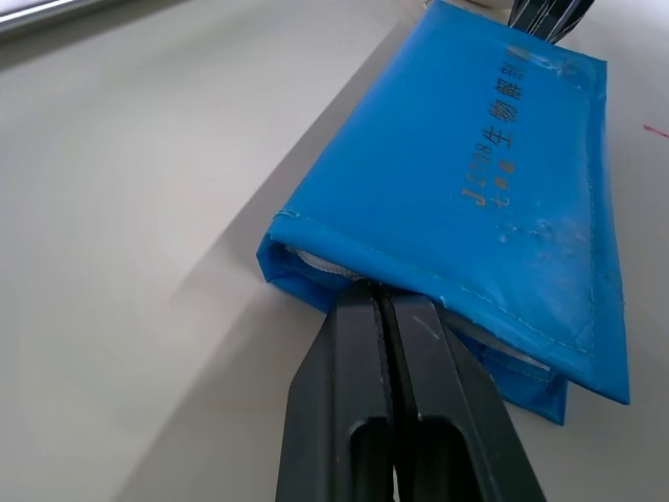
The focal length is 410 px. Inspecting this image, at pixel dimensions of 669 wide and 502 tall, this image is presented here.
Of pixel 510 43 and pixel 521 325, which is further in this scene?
pixel 510 43

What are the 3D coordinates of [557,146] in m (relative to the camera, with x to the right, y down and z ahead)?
(0.072, -0.034, 0.131)

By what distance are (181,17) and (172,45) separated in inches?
0.95

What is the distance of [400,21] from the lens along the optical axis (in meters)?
0.23

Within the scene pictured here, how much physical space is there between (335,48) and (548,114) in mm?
101

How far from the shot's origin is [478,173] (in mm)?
114

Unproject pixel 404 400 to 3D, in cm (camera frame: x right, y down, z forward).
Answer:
(1.0, 2.2, 6.0)

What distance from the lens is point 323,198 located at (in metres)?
0.10

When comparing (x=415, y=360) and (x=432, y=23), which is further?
(x=432, y=23)

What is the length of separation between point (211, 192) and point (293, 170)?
28mm

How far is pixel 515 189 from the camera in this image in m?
0.11

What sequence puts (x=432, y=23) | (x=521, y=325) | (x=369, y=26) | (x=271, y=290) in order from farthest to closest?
(x=369, y=26) > (x=432, y=23) > (x=271, y=290) > (x=521, y=325)

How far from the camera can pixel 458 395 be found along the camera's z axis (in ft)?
0.20

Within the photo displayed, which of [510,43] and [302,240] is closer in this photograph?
[302,240]

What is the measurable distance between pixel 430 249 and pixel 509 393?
1.75 inches

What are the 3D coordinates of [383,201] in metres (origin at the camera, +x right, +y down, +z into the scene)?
(0.012, -0.012, 0.100)

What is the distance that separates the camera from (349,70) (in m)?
0.18

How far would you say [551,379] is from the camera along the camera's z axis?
10.7 centimetres

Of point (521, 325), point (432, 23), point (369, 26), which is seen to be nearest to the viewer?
point (521, 325)

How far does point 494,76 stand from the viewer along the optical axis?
0.497ft

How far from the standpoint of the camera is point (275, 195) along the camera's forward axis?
130 millimetres

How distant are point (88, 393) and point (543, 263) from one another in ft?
0.35
